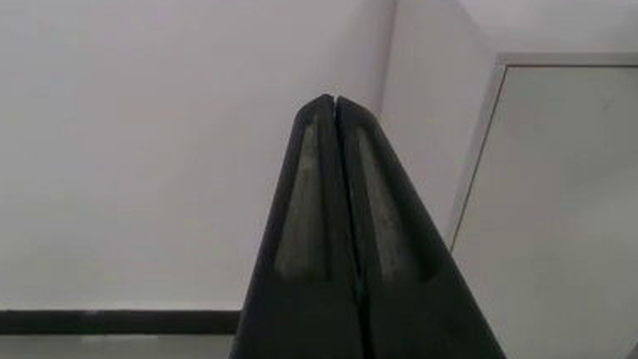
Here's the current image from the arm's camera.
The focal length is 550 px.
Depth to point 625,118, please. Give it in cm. 41.2 centimeters
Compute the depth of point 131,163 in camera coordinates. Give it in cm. 76.0 centimeters
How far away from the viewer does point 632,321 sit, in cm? 59.5 centimeters
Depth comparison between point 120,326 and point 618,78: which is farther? point 120,326
